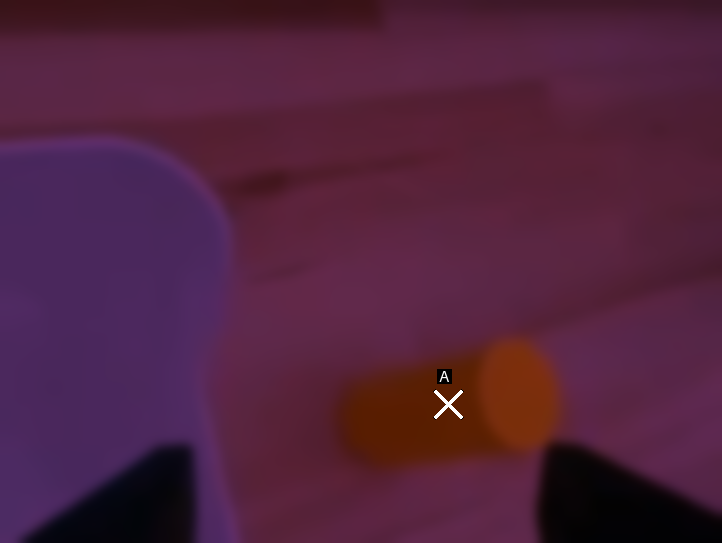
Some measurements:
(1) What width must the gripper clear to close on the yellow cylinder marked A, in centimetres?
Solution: 2.8
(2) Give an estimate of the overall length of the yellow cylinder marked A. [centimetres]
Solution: 6.7
